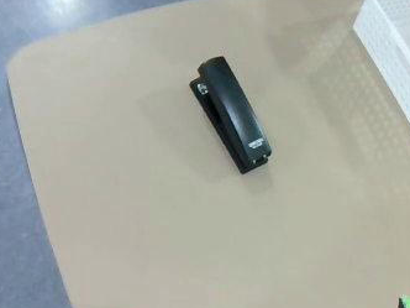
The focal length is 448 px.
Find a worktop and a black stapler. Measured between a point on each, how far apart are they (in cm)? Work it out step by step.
Worktop: pixel (205, 261), depth: about 43.5 cm
Black stapler: pixel (231, 114), depth: about 43.4 cm
Gap across the image: about 14.6 cm
Depth gap = 43.5 - 43.4 = 0.1 cm
Straight-line distance = sqrt(gap across the image^2 + depth gap^2) = sqrt(14.6^2 + 0.1^2) = 14.6 cm
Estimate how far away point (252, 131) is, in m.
0.439
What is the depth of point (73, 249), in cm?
41.5
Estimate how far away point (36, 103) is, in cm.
45.1
